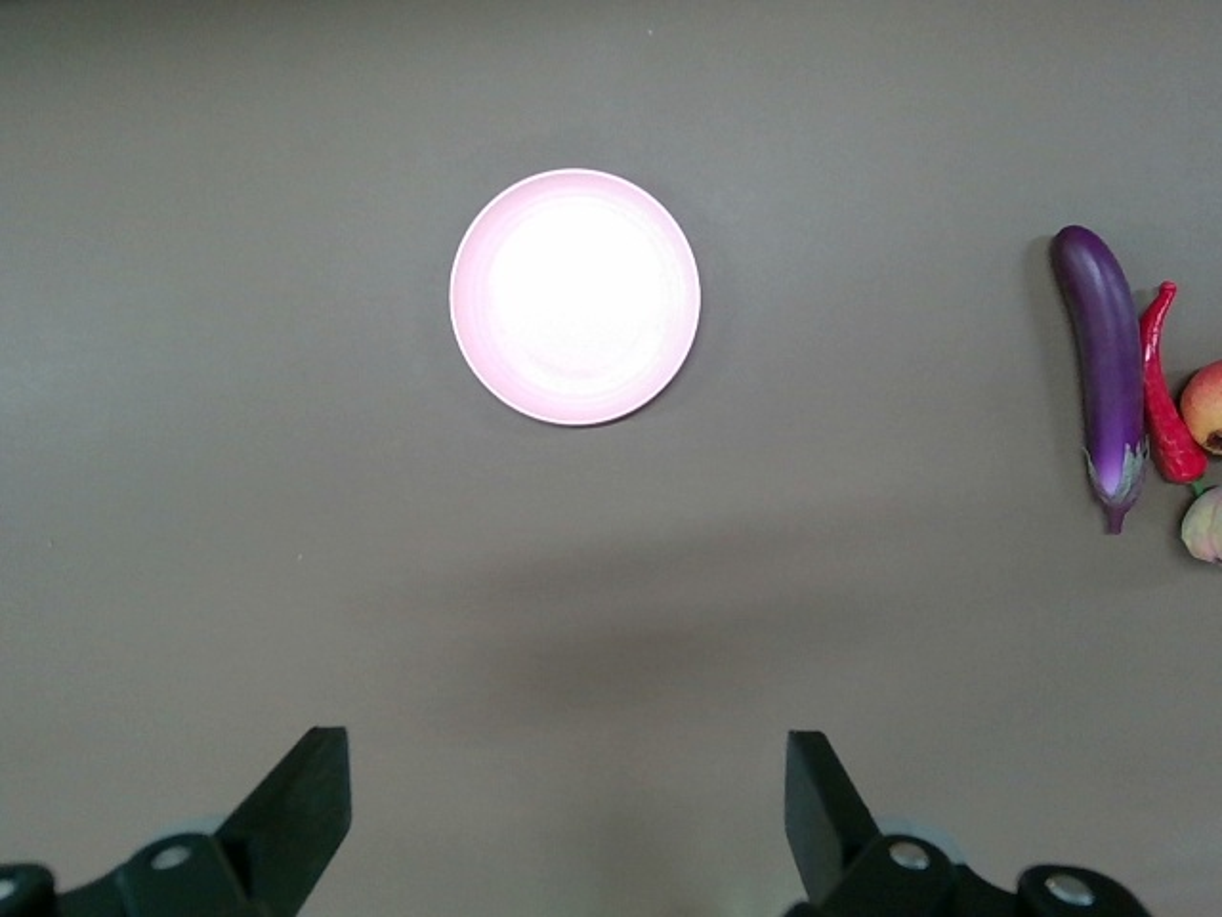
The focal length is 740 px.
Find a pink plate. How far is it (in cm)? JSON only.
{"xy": [575, 281], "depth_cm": 59.4}
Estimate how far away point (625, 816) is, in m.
0.664
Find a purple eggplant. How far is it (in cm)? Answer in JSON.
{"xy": [1089, 272], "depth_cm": 55.4}
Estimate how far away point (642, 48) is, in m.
0.578
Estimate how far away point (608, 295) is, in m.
0.594
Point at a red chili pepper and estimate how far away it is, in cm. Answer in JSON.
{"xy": [1180, 459], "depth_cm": 57.5}
